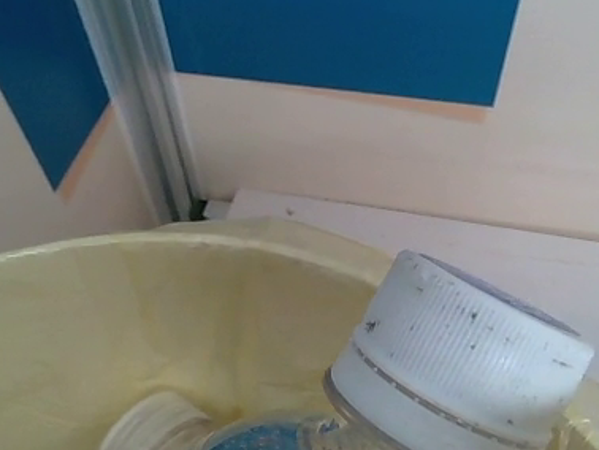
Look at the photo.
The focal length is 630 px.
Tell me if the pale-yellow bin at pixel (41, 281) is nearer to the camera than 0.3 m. yes
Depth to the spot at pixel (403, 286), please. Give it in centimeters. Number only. 8.7
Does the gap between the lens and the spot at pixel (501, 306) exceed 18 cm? no
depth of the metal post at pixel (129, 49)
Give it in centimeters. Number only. 47.7
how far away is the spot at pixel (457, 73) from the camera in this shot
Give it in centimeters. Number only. 45.2
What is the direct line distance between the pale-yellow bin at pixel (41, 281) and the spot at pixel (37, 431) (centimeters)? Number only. 7.1
